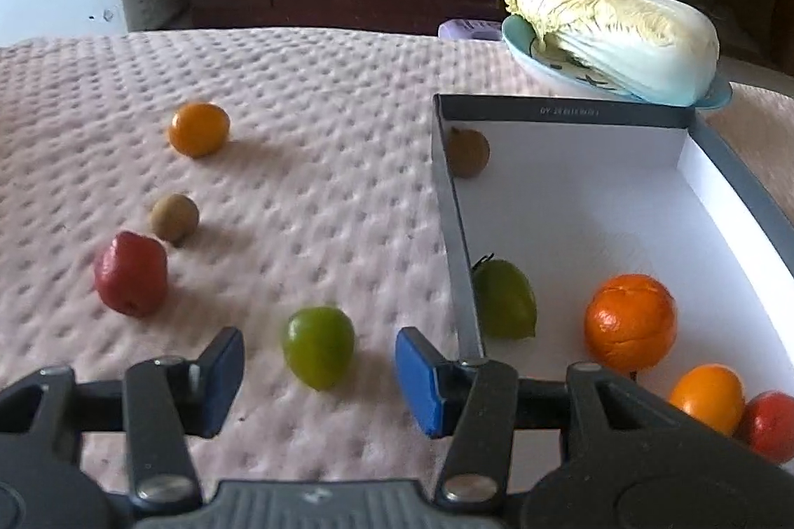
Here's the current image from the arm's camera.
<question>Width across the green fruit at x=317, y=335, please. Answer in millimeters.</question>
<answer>Roughly 26 millimeters.</answer>
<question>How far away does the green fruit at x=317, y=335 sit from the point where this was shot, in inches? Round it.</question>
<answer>Depth: 7 inches.</answer>
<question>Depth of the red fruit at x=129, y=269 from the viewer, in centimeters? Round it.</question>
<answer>The red fruit at x=129, y=269 sits about 21 centimeters away.</answer>
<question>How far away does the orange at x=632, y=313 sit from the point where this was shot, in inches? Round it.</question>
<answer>About 6 inches from the camera.</answer>
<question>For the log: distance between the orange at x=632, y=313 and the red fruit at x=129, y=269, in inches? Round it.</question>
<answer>It's about 8 inches.</answer>
